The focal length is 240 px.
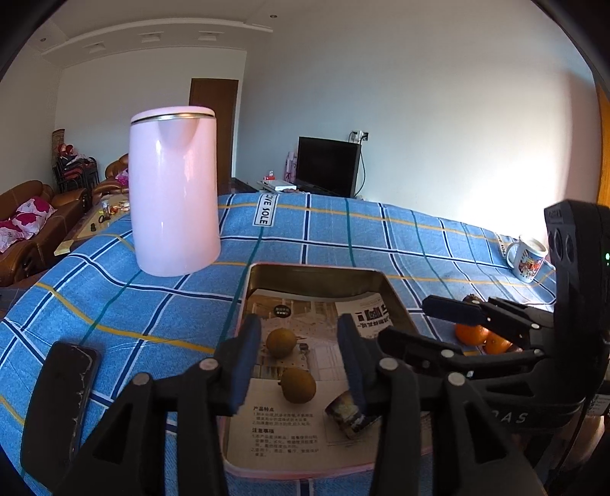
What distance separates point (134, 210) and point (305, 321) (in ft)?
0.830

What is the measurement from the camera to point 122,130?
98.74 inches

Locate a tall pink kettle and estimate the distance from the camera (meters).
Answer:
[174, 190], 0.238 meters

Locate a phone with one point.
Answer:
[61, 400]

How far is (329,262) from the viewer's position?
352 millimetres

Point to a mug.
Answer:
(527, 257)

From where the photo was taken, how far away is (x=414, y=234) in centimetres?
43.4

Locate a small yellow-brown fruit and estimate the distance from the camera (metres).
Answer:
(298, 384), 0.145 metres

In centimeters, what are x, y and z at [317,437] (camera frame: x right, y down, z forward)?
(1.3, 12.4, 13.0)

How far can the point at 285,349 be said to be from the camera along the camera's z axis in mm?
188

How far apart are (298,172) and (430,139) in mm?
1296

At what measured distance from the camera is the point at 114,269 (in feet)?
0.829

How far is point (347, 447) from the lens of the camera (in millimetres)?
123

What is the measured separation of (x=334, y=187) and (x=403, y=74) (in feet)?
3.537

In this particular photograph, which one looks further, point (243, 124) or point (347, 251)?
point (243, 124)

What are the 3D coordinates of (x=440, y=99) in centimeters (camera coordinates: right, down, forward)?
(87.8, -100.4, 98.0)

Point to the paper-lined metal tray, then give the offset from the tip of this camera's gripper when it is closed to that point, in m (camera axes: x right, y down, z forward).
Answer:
(316, 269), offset (0.019, -0.026, 0.121)

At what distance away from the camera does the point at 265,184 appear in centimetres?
225.9

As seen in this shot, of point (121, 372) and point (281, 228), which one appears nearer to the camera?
point (121, 372)

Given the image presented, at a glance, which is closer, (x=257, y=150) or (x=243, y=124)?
(x=257, y=150)

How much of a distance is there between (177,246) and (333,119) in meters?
2.052

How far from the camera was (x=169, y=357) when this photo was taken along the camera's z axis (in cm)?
16.8
